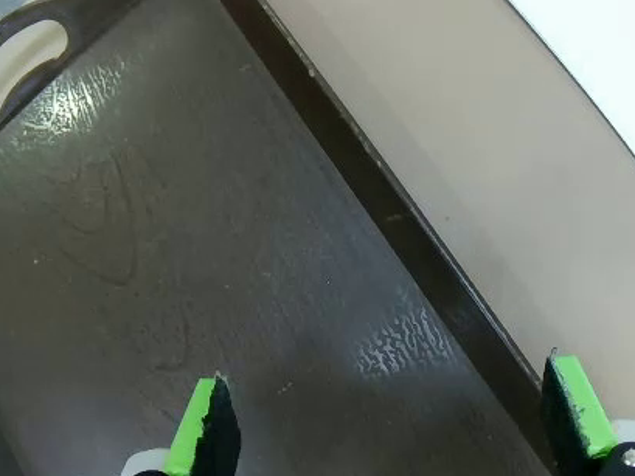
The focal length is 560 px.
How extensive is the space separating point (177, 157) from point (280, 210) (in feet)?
0.199

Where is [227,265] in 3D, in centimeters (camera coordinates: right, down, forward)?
(-4.2, 1.3, 26.0)

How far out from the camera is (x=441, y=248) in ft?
0.698

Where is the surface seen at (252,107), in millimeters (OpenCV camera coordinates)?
(-32, -62, 264)

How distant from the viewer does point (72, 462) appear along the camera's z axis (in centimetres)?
27.2

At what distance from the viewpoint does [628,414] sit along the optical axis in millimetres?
216

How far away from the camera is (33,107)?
0.299 metres

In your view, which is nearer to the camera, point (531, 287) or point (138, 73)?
point (531, 287)

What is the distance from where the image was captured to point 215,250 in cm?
26.2

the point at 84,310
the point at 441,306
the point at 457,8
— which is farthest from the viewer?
the point at 84,310

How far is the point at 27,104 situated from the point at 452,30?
9.67 inches

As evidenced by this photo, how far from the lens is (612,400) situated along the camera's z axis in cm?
21.9

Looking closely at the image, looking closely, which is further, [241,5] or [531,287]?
[241,5]

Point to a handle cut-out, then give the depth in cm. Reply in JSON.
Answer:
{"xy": [2, 75], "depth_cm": 30.1}

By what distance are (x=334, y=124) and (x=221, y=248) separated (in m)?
0.079

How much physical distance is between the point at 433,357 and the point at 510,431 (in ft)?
0.157

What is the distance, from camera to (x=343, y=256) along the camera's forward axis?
0.248 m

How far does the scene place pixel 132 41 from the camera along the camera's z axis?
11.21 inches
